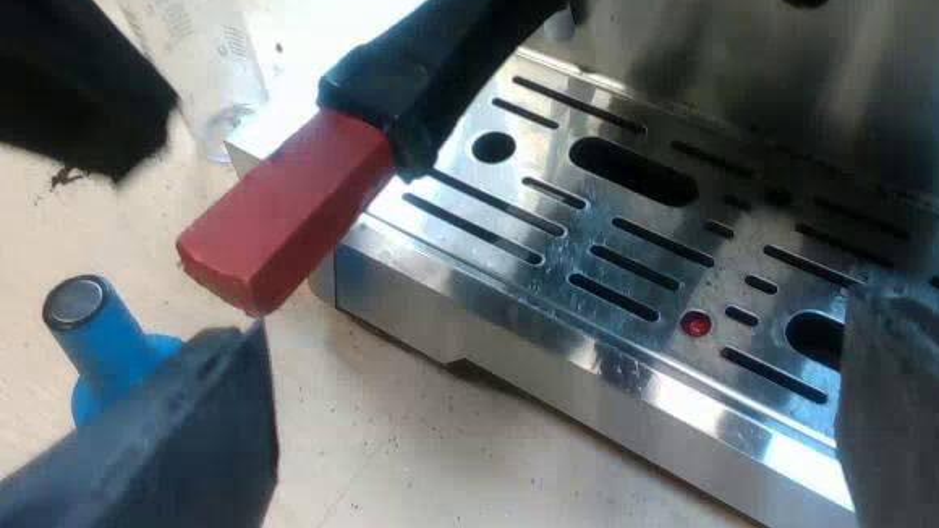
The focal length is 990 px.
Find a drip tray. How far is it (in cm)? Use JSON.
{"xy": [641, 266], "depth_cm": 36.3}
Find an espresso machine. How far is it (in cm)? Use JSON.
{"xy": [768, 120], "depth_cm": 39.5}
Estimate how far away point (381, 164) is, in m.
0.227
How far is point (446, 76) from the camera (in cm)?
24.2
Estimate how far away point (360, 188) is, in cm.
22.2
